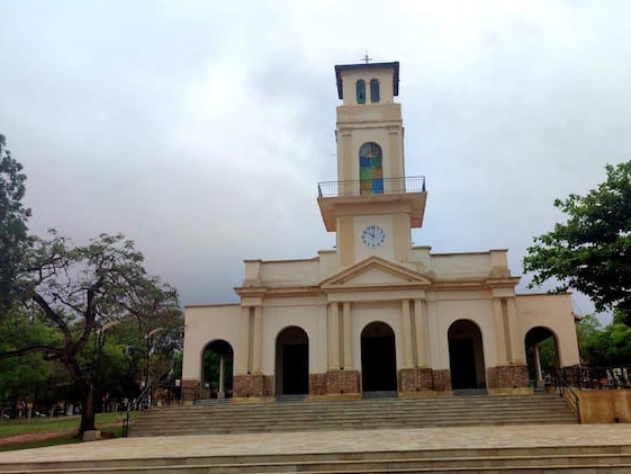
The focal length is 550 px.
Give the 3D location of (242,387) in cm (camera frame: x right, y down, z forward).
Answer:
(-291, 606, 2243)

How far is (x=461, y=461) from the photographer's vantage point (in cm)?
939

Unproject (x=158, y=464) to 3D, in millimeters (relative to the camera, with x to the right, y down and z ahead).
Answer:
(-2804, 4072, 10108)

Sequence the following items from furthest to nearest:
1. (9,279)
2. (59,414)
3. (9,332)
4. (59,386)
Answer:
(59,414), (59,386), (9,332), (9,279)

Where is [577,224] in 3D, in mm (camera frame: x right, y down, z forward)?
(8159, -386, 16619)

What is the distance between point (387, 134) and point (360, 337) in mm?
9412

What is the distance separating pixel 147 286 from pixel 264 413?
618 centimetres

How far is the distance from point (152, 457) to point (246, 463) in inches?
74.2

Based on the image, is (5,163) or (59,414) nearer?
(5,163)

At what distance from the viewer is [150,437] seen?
56.3 feet

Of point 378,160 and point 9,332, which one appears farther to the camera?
point 378,160

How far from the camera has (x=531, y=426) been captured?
15290 mm

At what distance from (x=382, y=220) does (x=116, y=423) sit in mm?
13710

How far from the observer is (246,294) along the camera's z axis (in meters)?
23.5

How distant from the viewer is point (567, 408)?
1669 centimetres

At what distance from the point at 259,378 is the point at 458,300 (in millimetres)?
8806

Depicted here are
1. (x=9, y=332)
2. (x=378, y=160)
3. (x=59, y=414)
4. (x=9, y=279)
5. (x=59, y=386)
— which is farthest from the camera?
(x=59, y=414)

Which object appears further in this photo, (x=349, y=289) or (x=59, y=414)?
(x=59, y=414)

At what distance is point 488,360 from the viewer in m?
22.0

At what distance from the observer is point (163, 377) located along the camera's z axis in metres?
43.4

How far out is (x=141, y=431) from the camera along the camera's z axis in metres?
17.9

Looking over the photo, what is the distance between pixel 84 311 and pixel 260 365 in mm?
7043

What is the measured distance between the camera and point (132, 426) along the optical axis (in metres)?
18.3
